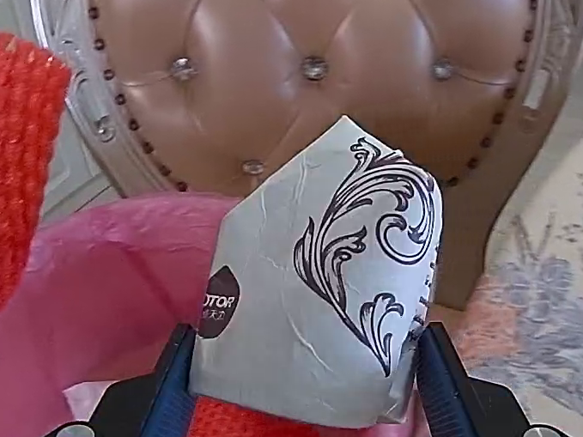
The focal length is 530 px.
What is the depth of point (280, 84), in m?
0.474
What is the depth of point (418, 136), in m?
0.509
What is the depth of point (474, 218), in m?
0.576
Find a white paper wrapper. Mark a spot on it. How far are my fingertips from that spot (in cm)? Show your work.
Where the fingertips would meet: at (313, 354), depth ≈ 12.9 cm
White paper wrapper: at (322, 275), depth ≈ 9.9 cm
Forward = object depth − fingertip depth = 9.9 − 12.9 = -3.0 cm
Right of the fingertips ≈ 0.1 cm
Down from the fingertips ≈ -2.4 cm
Distance = √(forward² + right² + down²) = √((-3.0)² + 0.1² + (-2.4)²) = 3.8 cm
